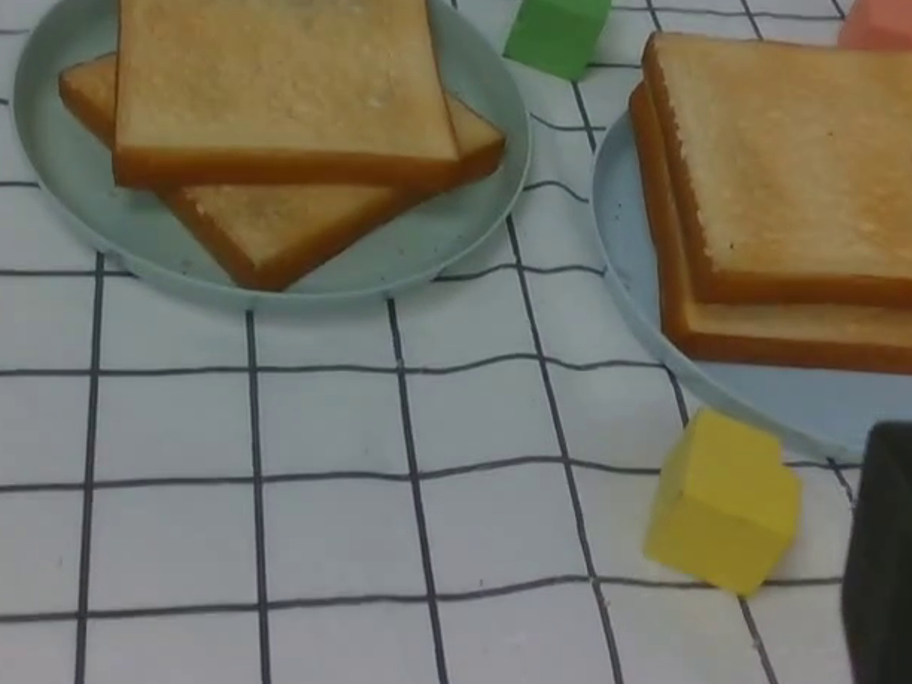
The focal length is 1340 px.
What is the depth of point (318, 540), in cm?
39.1
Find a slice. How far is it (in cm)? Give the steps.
Location: (283, 91)
Opposite edges: (121, 66), (437, 67)
Span in pixels = sqrt((437 - 121)^2 + (67 - 66)^2) = 316 px
True span: about 11.2 cm
Depth = focal length * true span / span in pixels = 1340 * 11.2 / 316 = 47.5 cm
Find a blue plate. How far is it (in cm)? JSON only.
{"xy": [820, 409], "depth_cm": 46.0}
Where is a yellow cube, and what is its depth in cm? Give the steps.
Location: (722, 528)
Opposite edges: (697, 577), (757, 429)
Span in pixels = sqrt((757 - 697)^2 + (577 - 429)^2) = 160 px
True span: about 4.8 cm
Depth = focal length * true span / span in pixels = 1340 * 4.8 / 160 = 40.2 cm
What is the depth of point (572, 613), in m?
0.391
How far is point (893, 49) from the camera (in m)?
0.573
